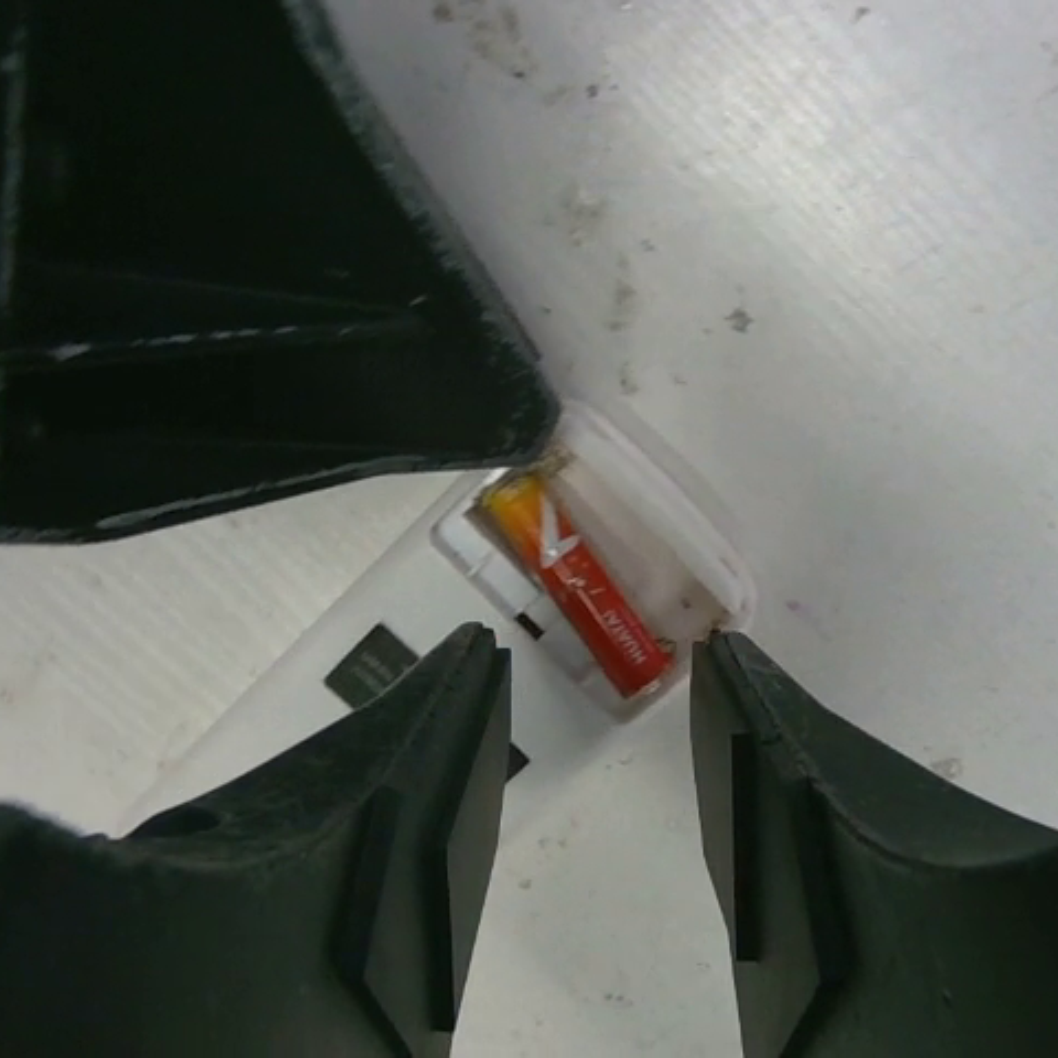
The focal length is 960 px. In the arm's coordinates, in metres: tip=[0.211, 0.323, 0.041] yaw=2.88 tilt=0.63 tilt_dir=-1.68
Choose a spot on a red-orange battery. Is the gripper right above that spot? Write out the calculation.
Red-orange battery: pixel (536, 527)
Spot straight below the gripper: (608, 611)
Gap right in the picture: about -0.012 m
Gap up in the picture: about 0.014 m
Picture right, in the arm's axes = (cos(yaw), sin(yaw)) = (cos(2.88), sin(2.88)) = (-0.966, 0.259)
Picture up, in the arm's axes = (-sin(yaw), cos(yaw)) = (-0.259, -0.966)
Move = gap right * picture right + gap up * picture up = -0.012 * (-0.966, 0.259) + 0.014 * (-0.259, -0.966) = (0.008, -0.017) m
New position = tip + move = (0.211, 0.323) + (0.008, -0.017) = (0.219, 0.306) m
Distance to move = sqrt(0.008^2 + (-0.017)^2) = 0.019 m
Lined up (within 0.02 m)? 0.019 < 0.02, so yes
